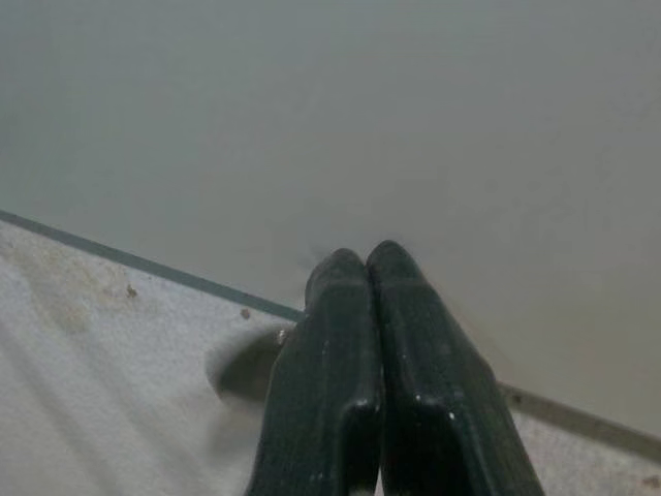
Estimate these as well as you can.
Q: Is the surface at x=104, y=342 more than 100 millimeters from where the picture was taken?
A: Yes.
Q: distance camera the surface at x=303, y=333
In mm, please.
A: Roughly 66 millimeters.
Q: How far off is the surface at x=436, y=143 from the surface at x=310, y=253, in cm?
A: Roughly 4.6 centimeters.
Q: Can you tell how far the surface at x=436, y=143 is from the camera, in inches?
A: Roughly 3.6 inches.
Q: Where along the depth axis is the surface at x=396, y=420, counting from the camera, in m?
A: Roughly 0.061 meters.
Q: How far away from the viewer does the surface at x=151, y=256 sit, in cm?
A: Roughly 14.8 centimeters.
